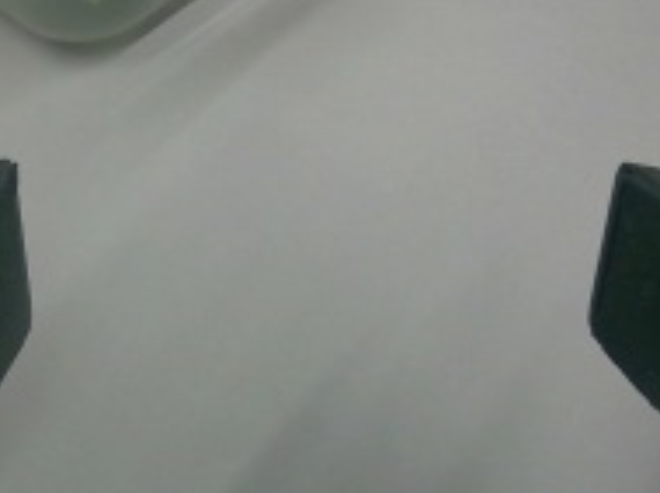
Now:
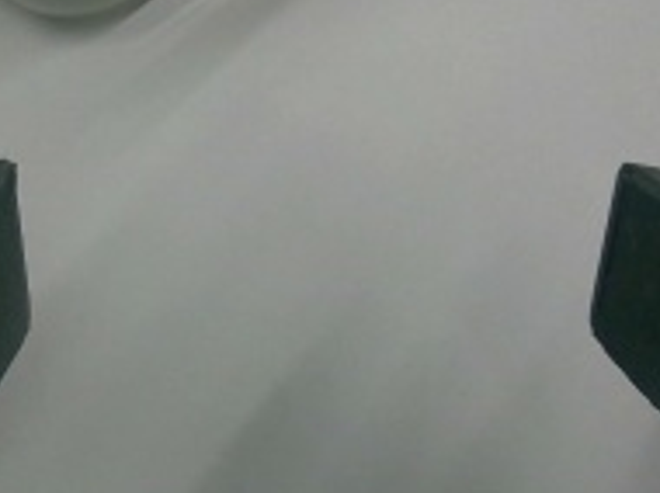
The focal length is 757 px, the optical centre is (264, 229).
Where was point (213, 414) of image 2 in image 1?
[215, 420]
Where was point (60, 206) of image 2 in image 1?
[68, 222]
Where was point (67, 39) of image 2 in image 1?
[75, 64]
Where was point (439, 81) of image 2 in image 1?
[430, 107]
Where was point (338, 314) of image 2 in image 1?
[334, 325]
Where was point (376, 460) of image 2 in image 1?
[370, 463]
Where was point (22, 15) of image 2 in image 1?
[32, 40]
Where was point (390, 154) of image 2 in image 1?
[384, 175]
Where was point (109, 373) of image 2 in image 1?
[115, 380]
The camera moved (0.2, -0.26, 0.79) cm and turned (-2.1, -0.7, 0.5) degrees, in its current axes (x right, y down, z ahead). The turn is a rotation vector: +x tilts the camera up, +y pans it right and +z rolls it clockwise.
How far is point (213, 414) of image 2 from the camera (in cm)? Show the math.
Same point in image 1: (215, 420)
Lens distortion: small
Without the rotation = (215, 420) rotated by (2.1, 0.7, -0.5) degrees = (226, 391)
Shift in y = 391 - 414 = -23 px
Pixels from centre = 391 - 229 = 162 px
Depth = (focal length × move down - pixels from centre × move ahead) / shift = (757 × (-0.26) - 162 × 0.79) / (-23) = (-196.82 - 127.98) / (-23) = -324.8 / (-23) = 14.1 cm
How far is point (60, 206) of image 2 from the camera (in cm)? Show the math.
Same point in image 1: (68, 222)
Lens distortion: small
Without the rotation = (68, 222) rotated by (2.1, 0.7, -0.5) degrees = (77, 196)
Shift in x = 77 - 60 = 17 px
Pixels from centre = 77 - 264 = -187 px
Depth = (focal length × move right - pixels from centre × move ahead) / shift = (757 × 0.2 - (-187) × 0.79) / 17 = (151.4 - (-147.73)) / 17 = 299.13 / 17 = 17.6 cm
